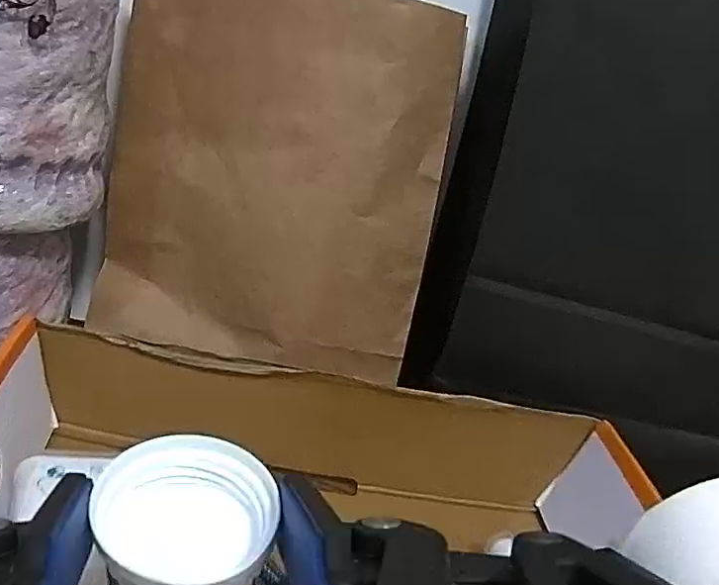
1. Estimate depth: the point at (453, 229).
About 0.449 m
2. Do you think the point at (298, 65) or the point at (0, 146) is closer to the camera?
The point at (0, 146)
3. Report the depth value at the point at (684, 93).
About 0.384 m
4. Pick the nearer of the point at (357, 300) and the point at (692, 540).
The point at (692, 540)
